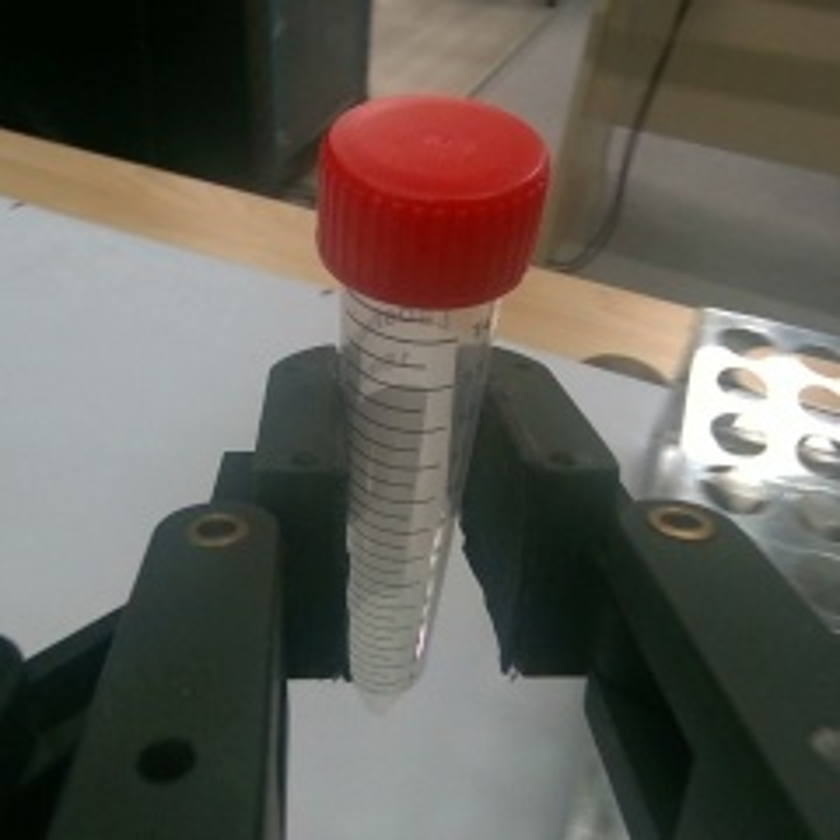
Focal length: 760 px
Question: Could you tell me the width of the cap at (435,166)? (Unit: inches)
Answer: 0.7 in

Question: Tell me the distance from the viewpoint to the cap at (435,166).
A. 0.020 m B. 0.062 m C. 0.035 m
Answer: B

